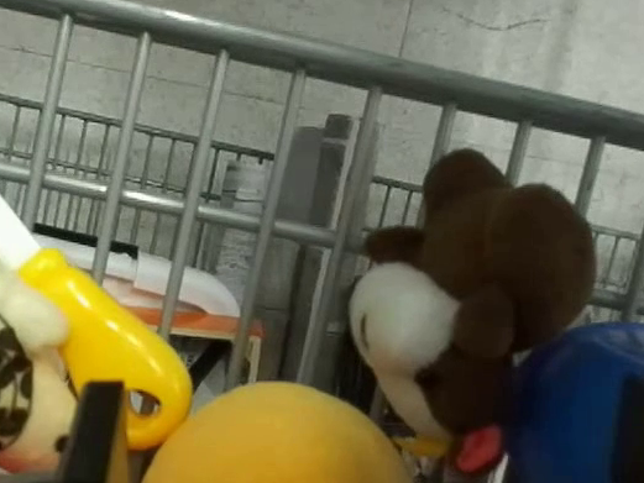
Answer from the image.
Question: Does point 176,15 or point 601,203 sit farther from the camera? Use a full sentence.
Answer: Of point 176,15 and point 601,203, the one sitting further away is point 601,203.

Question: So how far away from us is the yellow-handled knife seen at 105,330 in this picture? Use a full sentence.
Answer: Along the camera's viewing axis, the yellow-handled knife seen at 105,330 is 21.7 cm out.

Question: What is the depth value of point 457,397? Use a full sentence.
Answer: Point 457,397 sits 21.4 cm from the camera.

